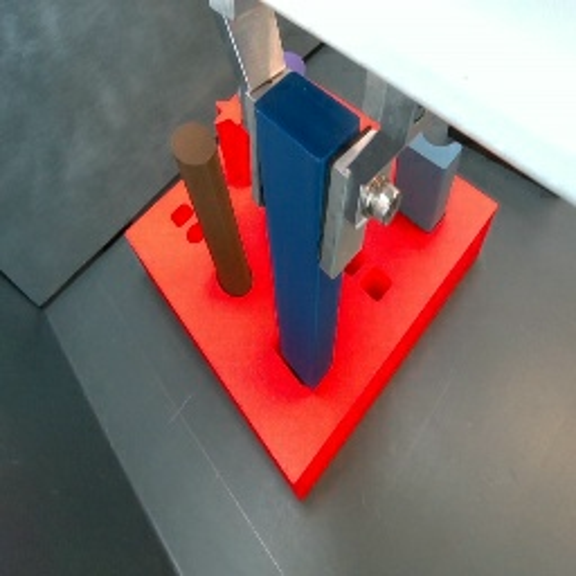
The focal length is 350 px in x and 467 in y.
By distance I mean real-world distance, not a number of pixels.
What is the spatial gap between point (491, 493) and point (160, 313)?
0.967 feet

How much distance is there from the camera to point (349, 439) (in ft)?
0.883

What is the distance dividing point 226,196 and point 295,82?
0.095 metres

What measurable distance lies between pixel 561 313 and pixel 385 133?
0.883ft

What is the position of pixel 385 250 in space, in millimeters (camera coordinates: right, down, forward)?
(82, -23, 277)

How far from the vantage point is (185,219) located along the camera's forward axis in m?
0.342

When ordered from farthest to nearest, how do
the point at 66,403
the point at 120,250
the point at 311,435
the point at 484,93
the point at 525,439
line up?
the point at 120,250 → the point at 66,403 → the point at 525,439 → the point at 311,435 → the point at 484,93

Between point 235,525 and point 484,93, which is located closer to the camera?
point 484,93

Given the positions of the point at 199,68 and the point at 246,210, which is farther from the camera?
the point at 199,68

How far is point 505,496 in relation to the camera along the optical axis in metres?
0.240

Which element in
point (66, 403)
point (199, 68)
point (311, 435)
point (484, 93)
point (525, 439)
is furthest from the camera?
point (199, 68)

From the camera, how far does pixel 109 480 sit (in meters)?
0.263

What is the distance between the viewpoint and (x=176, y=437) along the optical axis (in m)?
0.288

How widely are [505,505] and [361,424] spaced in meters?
0.102

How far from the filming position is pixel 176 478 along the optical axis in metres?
0.274

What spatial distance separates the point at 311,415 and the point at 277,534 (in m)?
0.075

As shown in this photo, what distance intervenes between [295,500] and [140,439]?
134 millimetres

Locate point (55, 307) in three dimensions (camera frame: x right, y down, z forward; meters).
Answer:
(-0.235, 0.013, 0.364)

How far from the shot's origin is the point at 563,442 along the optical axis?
0.249 meters

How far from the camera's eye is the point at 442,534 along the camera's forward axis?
9.26 inches

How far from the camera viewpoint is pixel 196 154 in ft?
0.654

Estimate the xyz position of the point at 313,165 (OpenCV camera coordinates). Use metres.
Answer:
(0.011, -0.032, 0.122)

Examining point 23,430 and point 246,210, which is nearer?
point 23,430
